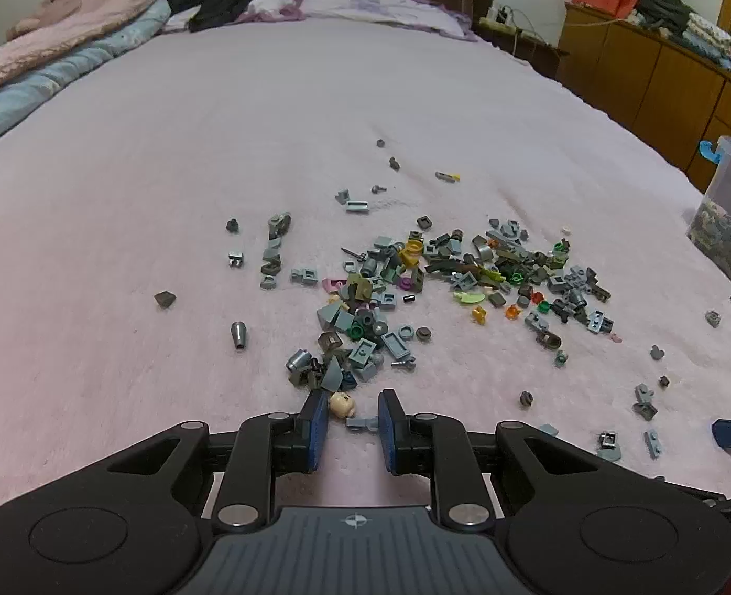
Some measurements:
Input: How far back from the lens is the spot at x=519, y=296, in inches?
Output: 9.1 in or so.
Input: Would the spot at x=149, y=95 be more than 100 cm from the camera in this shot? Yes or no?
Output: no
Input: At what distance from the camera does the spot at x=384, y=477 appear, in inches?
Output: That's 5.7 in.
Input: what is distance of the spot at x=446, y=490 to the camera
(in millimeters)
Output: I'd say 67 mm.
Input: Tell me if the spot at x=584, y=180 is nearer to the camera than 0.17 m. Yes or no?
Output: no
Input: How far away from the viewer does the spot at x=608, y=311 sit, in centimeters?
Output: Roughly 23.4 cm from the viewpoint.
